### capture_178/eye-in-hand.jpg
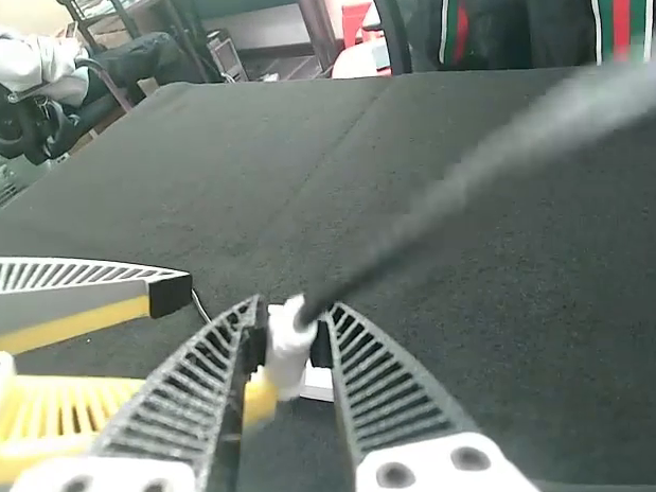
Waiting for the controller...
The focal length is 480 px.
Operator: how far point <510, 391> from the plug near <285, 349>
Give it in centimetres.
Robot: 14.8
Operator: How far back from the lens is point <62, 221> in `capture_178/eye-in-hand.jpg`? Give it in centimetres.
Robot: 50.7
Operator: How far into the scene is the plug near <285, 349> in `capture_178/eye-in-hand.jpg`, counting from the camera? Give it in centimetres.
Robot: 11.7
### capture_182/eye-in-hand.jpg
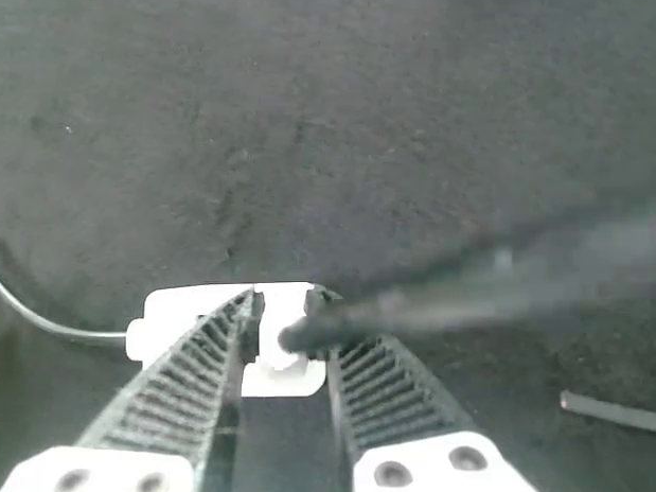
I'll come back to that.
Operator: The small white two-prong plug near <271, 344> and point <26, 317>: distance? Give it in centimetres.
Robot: 8.8
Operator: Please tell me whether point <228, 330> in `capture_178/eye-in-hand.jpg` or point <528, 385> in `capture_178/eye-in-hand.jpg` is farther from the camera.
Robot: point <528, 385> in `capture_178/eye-in-hand.jpg`
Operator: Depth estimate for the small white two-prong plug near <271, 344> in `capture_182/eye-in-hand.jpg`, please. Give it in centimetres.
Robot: 12.0
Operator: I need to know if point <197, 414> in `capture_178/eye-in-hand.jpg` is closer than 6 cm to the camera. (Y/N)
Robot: N
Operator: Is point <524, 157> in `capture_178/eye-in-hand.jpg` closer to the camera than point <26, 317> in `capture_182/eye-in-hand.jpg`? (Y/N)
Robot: N
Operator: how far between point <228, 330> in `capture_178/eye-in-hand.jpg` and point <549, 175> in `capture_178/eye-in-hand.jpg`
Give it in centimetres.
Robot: 27.1
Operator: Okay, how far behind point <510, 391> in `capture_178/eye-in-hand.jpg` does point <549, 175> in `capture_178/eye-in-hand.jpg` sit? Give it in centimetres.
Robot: 9.3
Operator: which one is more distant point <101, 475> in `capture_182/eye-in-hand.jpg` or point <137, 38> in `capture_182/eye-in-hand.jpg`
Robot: point <137, 38> in `capture_182/eye-in-hand.jpg`
